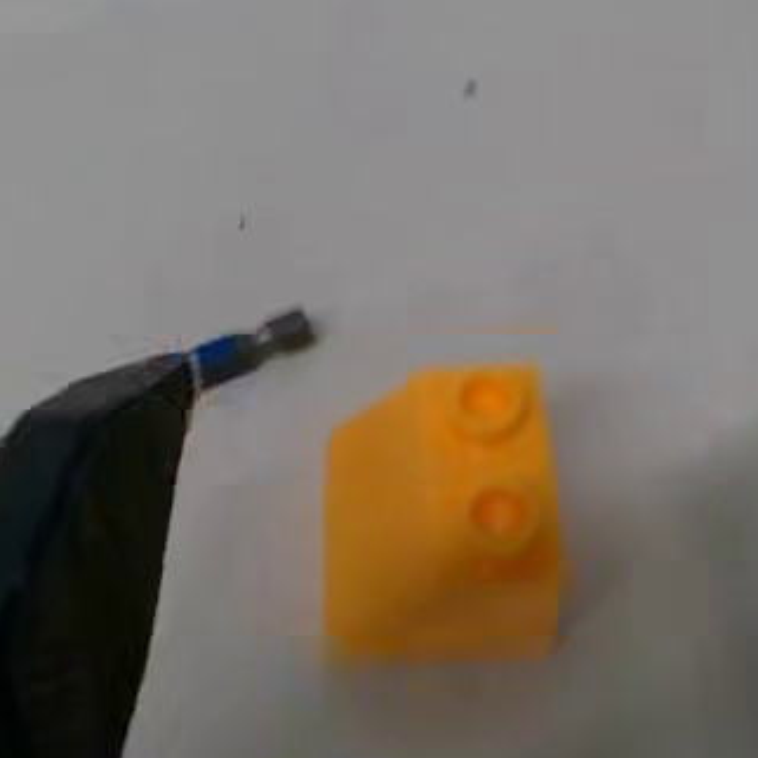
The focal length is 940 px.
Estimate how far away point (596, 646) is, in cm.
13.9
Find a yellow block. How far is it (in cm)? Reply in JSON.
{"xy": [441, 497], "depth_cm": 12.6}
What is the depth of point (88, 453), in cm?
7.3
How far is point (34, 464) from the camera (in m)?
0.071
